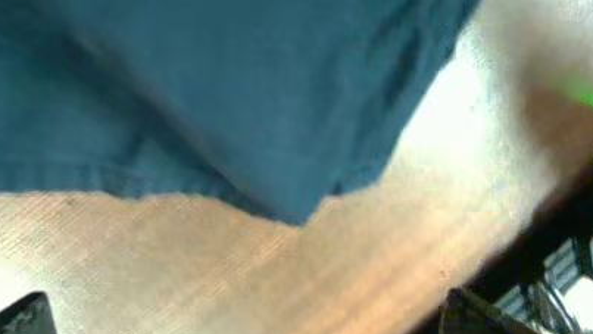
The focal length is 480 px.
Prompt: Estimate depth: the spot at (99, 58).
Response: The camera is separated from the spot at (99, 58) by 10.3 cm.

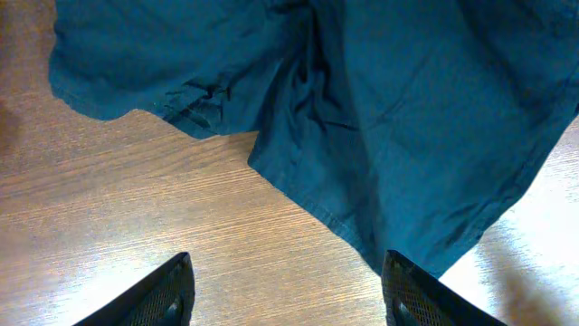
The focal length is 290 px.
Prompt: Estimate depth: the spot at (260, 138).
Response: The camera is separated from the spot at (260, 138) by 25.8 cm.

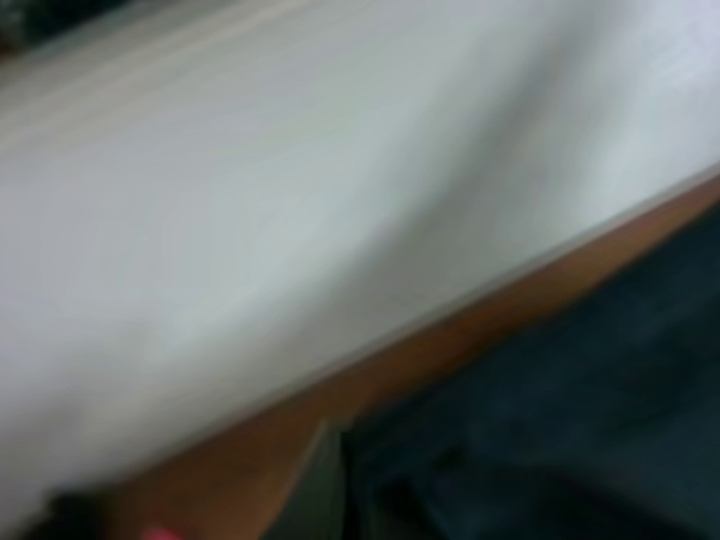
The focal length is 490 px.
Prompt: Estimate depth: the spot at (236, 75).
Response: The camera is separated from the spot at (236, 75) by 33.2 cm.

